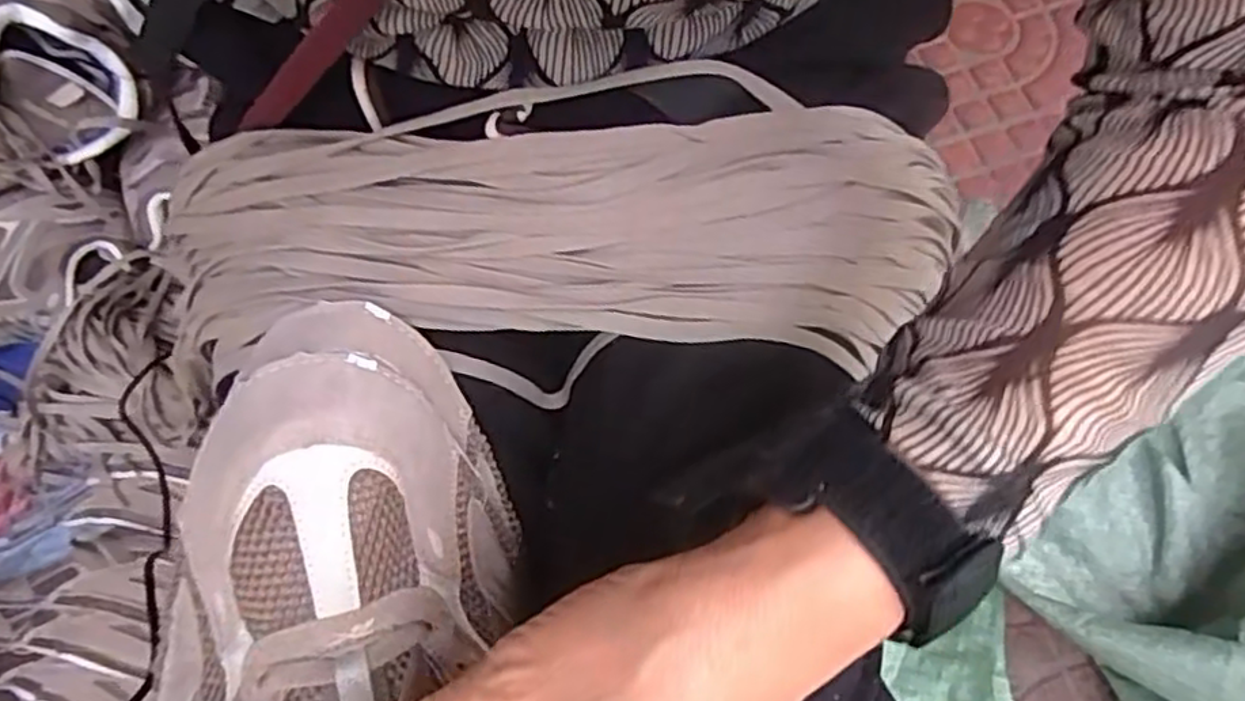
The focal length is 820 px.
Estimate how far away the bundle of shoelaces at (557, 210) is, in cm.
32.7
